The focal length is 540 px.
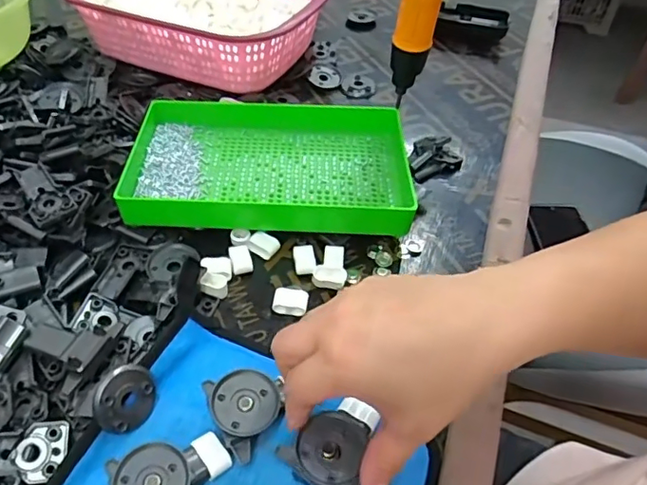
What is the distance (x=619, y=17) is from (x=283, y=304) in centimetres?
214.3

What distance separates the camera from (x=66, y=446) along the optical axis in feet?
1.08

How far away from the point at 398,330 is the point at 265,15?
20.88 inches

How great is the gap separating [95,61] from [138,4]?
0.09m

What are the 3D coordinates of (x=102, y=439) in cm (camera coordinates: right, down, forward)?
(-13.9, 12.3, 33.5)

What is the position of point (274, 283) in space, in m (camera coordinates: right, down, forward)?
(-0.041, 0.032, 0.437)

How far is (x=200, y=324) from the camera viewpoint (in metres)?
0.39

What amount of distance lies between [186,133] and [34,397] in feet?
0.92

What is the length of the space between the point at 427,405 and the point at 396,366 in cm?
2.6

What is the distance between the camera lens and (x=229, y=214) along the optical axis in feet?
1.42

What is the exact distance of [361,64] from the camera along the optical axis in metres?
0.66

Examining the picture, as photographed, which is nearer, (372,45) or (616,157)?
(372,45)

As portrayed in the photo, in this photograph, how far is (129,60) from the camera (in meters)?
0.62

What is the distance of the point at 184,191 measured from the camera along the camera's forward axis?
0.46 metres

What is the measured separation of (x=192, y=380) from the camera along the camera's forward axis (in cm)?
37.4

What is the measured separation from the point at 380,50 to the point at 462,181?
9.77 inches

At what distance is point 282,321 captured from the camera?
0.42 m

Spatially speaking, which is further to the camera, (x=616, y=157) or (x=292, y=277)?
(x=616, y=157)

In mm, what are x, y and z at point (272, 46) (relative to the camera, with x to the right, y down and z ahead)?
(-55, -209, 561)

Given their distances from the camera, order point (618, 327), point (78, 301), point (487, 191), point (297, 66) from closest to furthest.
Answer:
point (618, 327) → point (78, 301) → point (487, 191) → point (297, 66)

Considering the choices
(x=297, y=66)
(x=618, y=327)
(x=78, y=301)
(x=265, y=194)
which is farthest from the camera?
(x=297, y=66)

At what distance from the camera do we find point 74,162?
0.45 metres

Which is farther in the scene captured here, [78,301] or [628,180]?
[628,180]
